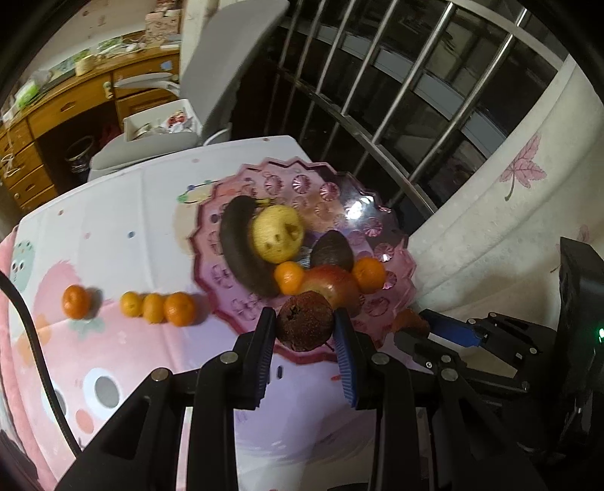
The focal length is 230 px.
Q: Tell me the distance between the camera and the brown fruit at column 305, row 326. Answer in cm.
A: 11.1 cm
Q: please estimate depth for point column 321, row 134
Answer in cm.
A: 56.1 cm
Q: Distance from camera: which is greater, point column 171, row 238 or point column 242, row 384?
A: Point column 171, row 238
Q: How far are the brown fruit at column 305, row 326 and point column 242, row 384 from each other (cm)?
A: 4.8 cm
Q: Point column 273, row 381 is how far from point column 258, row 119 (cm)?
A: 91.0 cm
